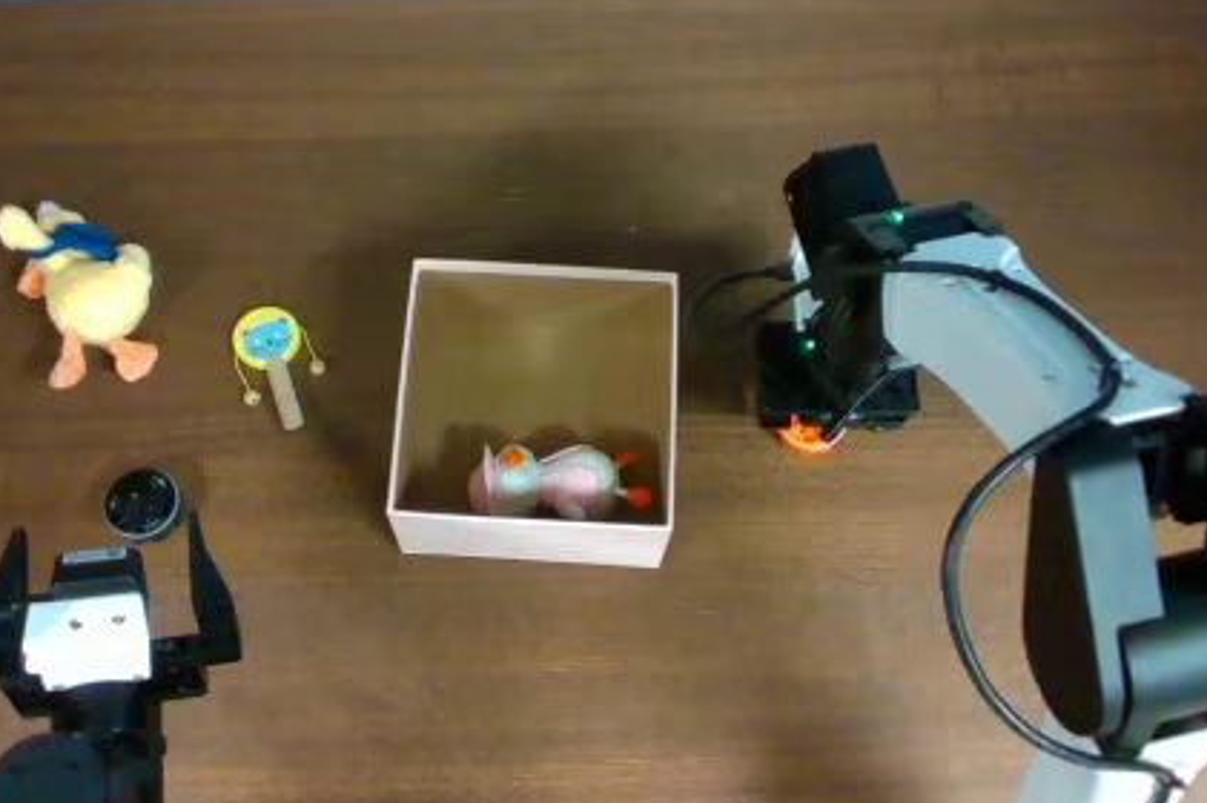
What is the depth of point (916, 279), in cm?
64.6
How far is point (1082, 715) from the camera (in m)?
0.514
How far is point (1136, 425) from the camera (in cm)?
51.1
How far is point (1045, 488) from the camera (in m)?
0.507
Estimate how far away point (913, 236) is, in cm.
67.4
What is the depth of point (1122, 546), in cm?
49.0
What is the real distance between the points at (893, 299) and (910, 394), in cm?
19.9
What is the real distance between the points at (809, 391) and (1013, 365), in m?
0.278
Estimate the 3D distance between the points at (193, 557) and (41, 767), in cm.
16.6
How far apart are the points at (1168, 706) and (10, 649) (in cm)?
55.3
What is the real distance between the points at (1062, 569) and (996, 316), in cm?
13.6
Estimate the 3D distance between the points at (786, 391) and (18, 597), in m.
0.483
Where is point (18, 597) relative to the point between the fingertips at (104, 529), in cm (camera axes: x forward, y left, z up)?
-1.8, 4.3, -3.7
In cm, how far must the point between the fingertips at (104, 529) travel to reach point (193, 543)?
6.0
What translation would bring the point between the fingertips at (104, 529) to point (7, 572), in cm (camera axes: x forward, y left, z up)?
-4.1, 4.1, -1.9
